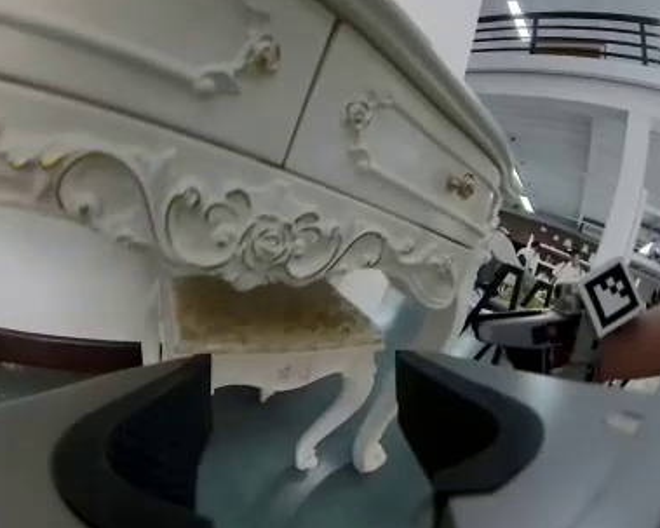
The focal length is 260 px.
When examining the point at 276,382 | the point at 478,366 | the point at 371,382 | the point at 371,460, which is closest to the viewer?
the point at 478,366

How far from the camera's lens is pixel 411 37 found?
0.156 meters

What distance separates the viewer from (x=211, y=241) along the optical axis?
145mm

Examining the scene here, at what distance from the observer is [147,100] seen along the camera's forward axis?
9.4cm

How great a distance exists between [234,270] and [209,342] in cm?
15.7

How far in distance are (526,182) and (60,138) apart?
6.522 meters

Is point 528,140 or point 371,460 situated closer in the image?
point 371,460

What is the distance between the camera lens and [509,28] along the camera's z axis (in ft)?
7.215

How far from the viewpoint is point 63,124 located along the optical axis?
0.072 metres

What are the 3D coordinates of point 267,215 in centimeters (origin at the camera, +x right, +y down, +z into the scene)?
(-4.0, -3.1, 16.2)

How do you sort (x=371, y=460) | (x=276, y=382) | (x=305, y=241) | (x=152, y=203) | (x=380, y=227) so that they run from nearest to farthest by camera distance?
1. (x=152, y=203)
2. (x=305, y=241)
3. (x=380, y=227)
4. (x=276, y=382)
5. (x=371, y=460)

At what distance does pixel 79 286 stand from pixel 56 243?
4.20 inches

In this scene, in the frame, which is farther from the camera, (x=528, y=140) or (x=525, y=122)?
(x=528, y=140)

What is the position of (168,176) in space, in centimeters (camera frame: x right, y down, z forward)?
(-8.4, -4.4, 11.6)

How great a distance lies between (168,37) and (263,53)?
0.180 ft

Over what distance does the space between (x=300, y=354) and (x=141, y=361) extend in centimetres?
49.7

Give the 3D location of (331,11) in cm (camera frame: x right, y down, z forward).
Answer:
(0.6, -16.7, 12.9)

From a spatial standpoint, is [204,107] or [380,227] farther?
[380,227]

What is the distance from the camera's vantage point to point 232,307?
12.93 inches

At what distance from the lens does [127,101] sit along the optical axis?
8.9 centimetres

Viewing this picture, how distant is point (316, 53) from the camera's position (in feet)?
0.457

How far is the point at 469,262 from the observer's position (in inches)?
14.94

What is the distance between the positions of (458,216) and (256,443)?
671mm
